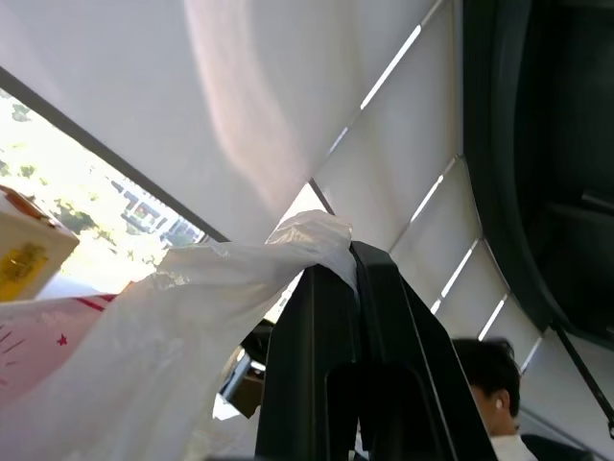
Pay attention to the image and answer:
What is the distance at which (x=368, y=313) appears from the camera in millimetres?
69

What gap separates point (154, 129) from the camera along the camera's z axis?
1009 mm

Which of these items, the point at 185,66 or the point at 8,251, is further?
the point at 185,66

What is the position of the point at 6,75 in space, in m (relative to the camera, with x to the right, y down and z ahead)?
(-0.611, -0.313, 0.746)

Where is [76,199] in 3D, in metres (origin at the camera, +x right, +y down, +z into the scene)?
(-0.697, -0.094, 1.112)

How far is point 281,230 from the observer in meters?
0.095

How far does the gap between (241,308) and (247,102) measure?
1176 millimetres

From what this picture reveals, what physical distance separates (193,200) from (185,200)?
27 millimetres

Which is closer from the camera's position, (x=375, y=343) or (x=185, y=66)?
(x=375, y=343)

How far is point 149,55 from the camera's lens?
0.917m

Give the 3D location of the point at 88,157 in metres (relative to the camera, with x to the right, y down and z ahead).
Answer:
(-0.636, -0.210, 1.074)

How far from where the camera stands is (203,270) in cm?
10.0

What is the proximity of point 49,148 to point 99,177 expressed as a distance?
157 mm

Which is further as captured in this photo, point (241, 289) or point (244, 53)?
point (244, 53)

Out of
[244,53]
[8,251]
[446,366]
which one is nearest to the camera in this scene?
[446,366]

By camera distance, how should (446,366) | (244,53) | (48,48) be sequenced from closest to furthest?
(446,366)
(48,48)
(244,53)

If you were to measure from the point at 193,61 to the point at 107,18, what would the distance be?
0.227m

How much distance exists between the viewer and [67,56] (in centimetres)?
80.3

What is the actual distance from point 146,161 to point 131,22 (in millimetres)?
341

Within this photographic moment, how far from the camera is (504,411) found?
91.3 centimetres

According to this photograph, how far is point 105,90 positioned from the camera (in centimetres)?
88.1

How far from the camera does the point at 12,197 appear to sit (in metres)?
0.447

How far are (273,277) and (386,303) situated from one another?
0.033 meters
